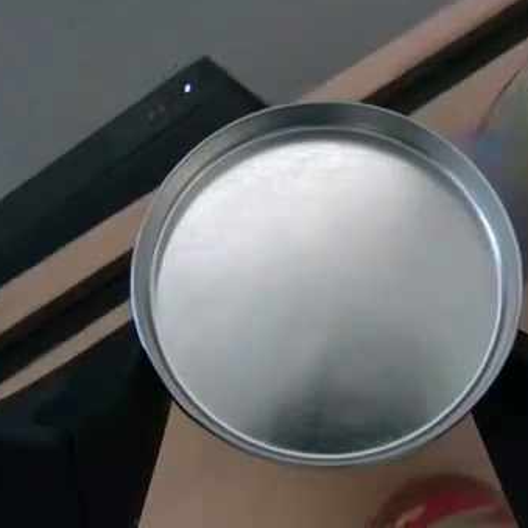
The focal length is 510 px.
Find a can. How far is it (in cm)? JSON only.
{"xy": [327, 281], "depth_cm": 9.1}
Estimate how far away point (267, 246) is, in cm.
9.3
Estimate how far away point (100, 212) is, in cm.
58.1
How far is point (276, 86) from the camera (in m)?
1.137
